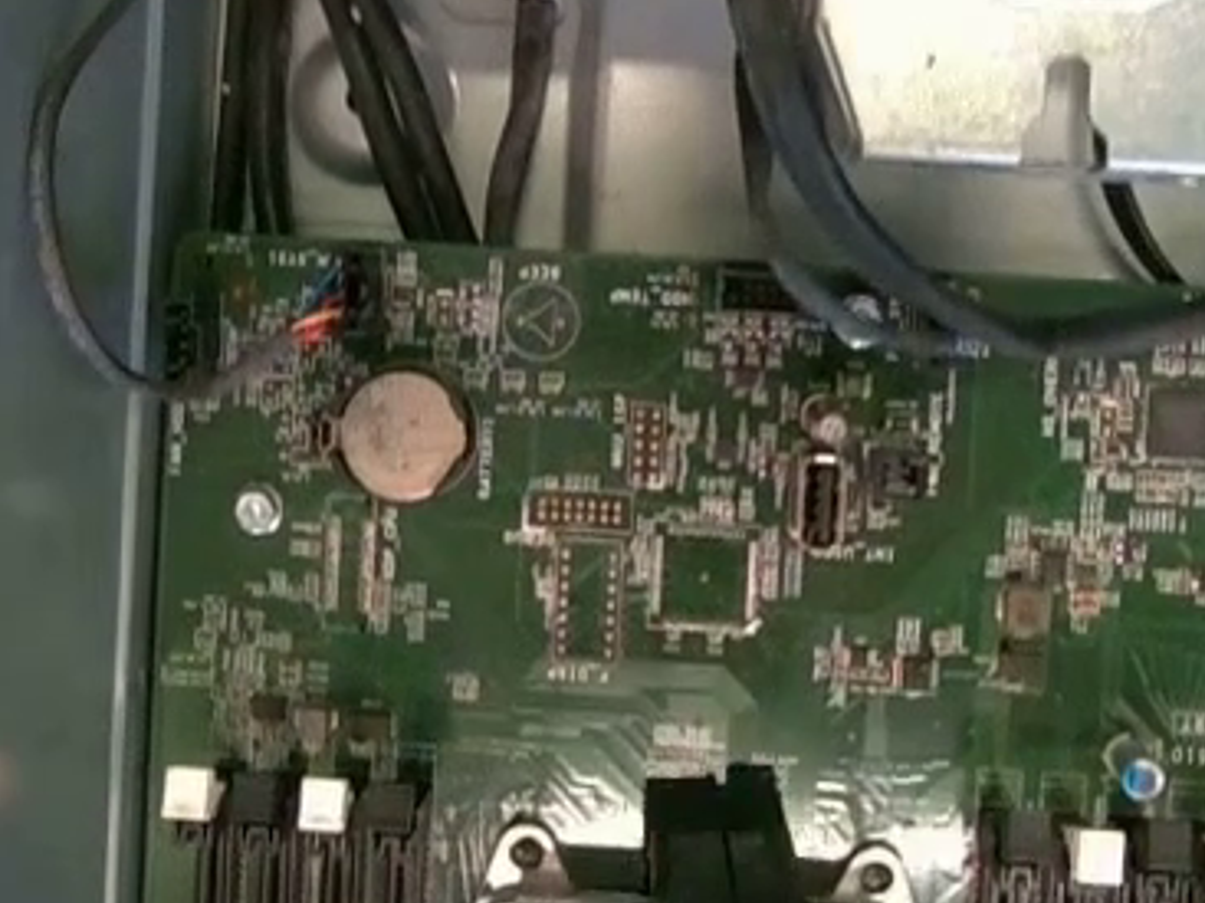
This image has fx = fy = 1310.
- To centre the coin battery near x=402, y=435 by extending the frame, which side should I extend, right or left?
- left
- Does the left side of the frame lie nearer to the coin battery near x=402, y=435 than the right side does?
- yes
